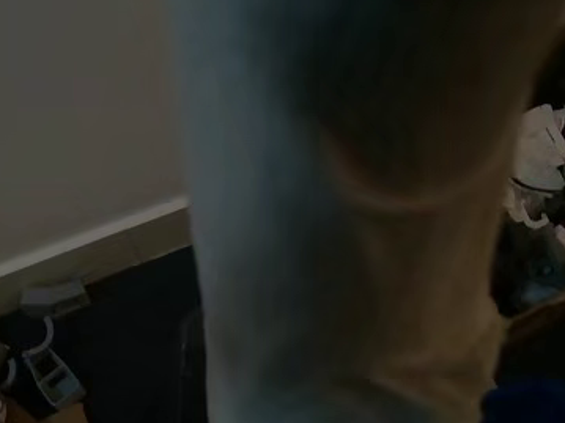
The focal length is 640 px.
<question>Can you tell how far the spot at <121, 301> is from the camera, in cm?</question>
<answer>~73.7 cm</answer>
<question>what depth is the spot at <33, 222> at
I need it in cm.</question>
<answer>~64.6 cm</answer>
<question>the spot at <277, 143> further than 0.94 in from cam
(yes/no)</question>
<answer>yes</answer>
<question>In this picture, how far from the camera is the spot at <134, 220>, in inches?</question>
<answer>~27.8 in</answer>
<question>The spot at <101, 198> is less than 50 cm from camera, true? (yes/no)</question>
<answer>no</answer>
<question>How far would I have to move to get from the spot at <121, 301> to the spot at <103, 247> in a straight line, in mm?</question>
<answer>~70 mm</answer>
